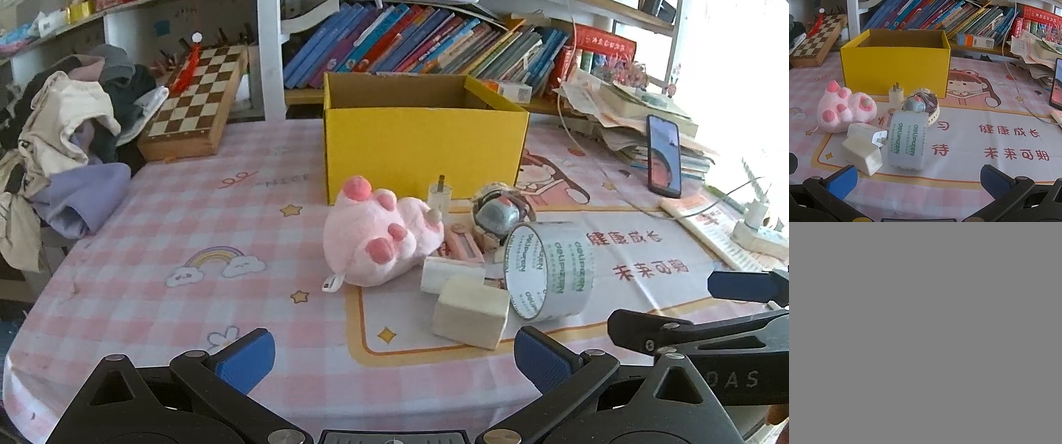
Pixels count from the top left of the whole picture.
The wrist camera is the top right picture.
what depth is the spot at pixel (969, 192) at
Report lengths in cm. Its depth is about 24.3 cm.
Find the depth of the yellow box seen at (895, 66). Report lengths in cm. Around 39.5 cm.
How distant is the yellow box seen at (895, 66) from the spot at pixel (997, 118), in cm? About 24.3 cm apart.
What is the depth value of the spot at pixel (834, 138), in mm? The spot at pixel (834, 138) sits about 314 mm away.
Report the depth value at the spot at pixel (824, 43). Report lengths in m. It's roughly 0.590 m from the lens.
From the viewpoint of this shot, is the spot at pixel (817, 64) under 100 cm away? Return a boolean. true
